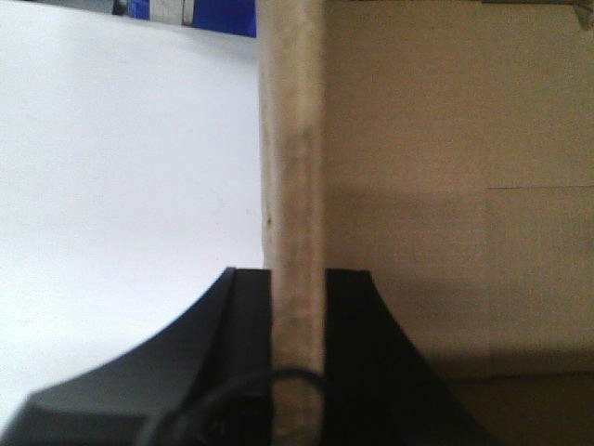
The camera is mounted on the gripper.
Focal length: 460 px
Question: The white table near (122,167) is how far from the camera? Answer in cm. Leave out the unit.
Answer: 48.3

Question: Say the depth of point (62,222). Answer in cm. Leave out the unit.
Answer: 42.4

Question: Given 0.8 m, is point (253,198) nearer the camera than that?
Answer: Yes.

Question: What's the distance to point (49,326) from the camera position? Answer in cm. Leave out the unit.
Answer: 36.3

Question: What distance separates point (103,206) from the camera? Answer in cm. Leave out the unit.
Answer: 44.6

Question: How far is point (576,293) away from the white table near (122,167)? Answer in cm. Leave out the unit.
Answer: 41.7

